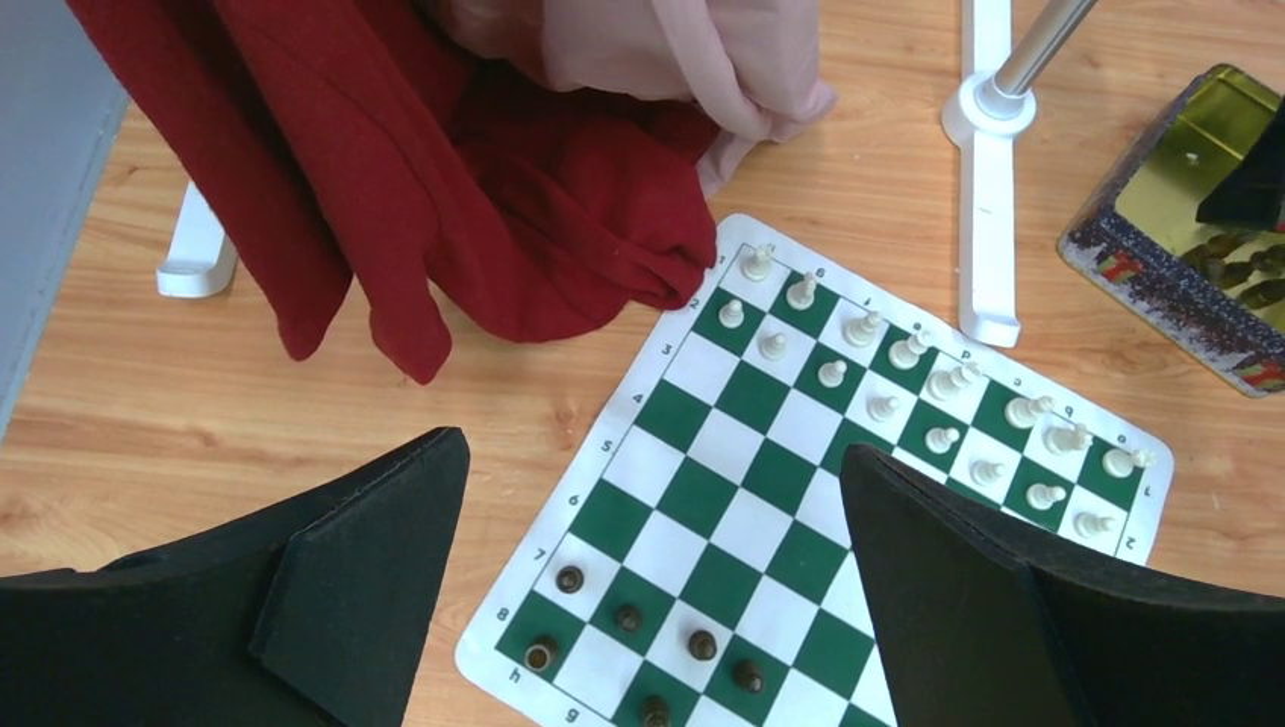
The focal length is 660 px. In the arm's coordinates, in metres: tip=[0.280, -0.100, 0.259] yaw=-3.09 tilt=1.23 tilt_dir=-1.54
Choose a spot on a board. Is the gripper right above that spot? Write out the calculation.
Board: at (693, 529)
Where the gripper would land: (623, 547)
Error right in the image ≈ 0.041 m
Error up in the image ≈ 0.011 m
Image right, in the arm's axes = (cos(yaw), sin(yaw)) = (cos(-3.09), sin(-3.09)) = (-0.999, -0.052)
Image up, in the arm's axes = (-sin(yaw), cos(yaw)) = (0.052, -0.999)
Move = error right × image right + error up × image up = 0.041 × (-0.999, -0.052) + 0.011 × (0.052, -0.999) = (-0.040, -0.013) m
Target = tip + move = (0.280, -0.100) + (-0.040, -0.013) = (0.240, -0.113) m
Distance to move = √((-0.040)² + (-0.013)²) = 0.042 m
Lined up (within 0.02 m)? 0.042 ≥ 0.02, so no
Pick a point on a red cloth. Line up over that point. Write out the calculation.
Red cloth: at (390, 165)
Where the gripper would land: (623, 547)
Error right in the image ≈ -0.085 m
Error up in the image ≈ 0.099 m
Image right, in the arm's axes = (cos(yaw), sin(yaw)) = (cos(-3.09), sin(-3.09)) = (-0.999, -0.052)
Image up, in the arm's axes = (-sin(yaw), cos(yaw)) = (0.052, -0.999)
Move = error right × image right + error up × image up = -0.085 × (-0.999, -0.052) + 0.099 × (0.052, -0.999) = (0.090, -0.094) m
Target = tip + move = (0.280, -0.100) + (0.090, -0.094) = (0.370, -0.194) m
Distance to move = √(0.090² + (-0.094)²) = 0.130 m
Lined up to begin with (within 0.02 m)? 0.130 ≥ 0.02, so no
